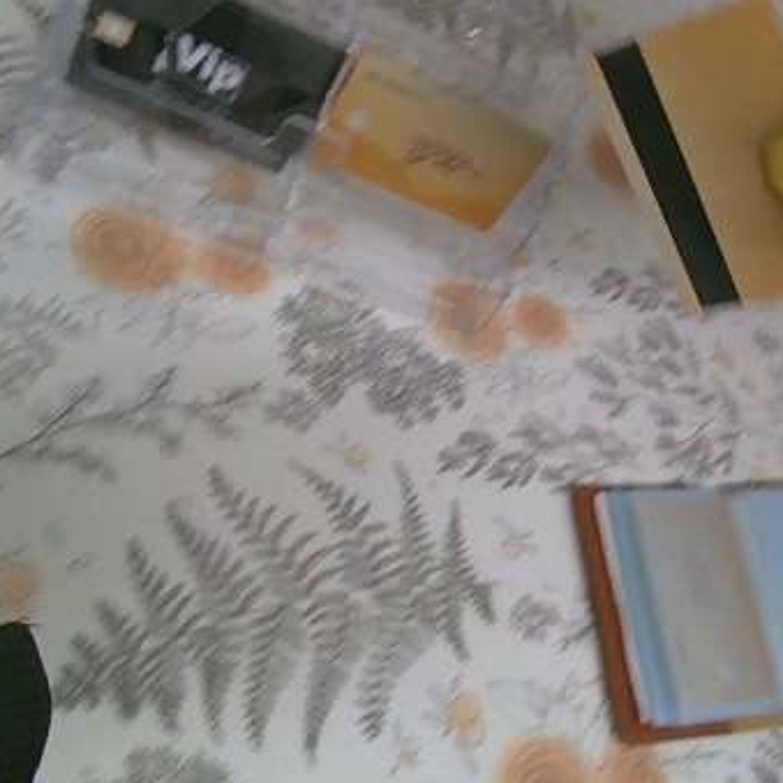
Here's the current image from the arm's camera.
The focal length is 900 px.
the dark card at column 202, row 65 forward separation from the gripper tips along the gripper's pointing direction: 27.1 centimeters
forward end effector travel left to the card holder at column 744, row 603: 23.0 centimeters
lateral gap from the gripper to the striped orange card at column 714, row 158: Right by 6.6 centimeters
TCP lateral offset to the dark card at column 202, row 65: Left by 9.9 centimeters
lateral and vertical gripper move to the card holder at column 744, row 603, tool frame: Right by 12.0 centimeters, then down by 20.4 centimeters
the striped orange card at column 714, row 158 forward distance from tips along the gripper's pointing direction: 17.2 centimeters
